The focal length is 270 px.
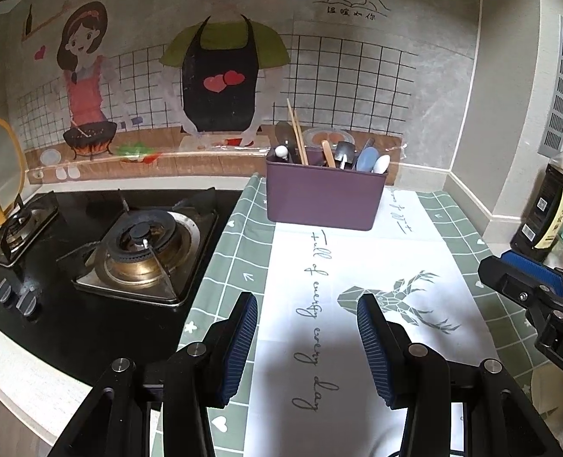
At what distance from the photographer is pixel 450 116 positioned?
1.536 feet

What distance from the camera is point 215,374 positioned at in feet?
0.23

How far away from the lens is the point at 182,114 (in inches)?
20.28

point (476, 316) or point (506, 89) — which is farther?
point (506, 89)

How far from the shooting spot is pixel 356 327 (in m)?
0.28

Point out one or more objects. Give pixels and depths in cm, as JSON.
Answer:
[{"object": "green checked mat", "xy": [227, 265], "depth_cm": 34.2}, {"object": "counter", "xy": [442, 214], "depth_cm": 47.7}]

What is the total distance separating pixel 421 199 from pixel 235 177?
0.42 m

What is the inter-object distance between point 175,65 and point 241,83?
155mm

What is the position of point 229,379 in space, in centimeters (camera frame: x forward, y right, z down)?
(7.3, -1.7, 4.7)

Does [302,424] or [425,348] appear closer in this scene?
[425,348]

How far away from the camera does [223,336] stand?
89 millimetres

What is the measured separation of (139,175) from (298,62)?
452 mm

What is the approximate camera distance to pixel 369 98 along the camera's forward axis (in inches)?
18.63

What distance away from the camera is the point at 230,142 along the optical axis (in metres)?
0.55

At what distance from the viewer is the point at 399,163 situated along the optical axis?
0.54 meters

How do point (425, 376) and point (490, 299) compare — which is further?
point (490, 299)

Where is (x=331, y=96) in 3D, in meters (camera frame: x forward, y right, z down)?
(0.479, 0.097, -0.266)

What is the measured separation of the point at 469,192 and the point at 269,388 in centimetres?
53.4
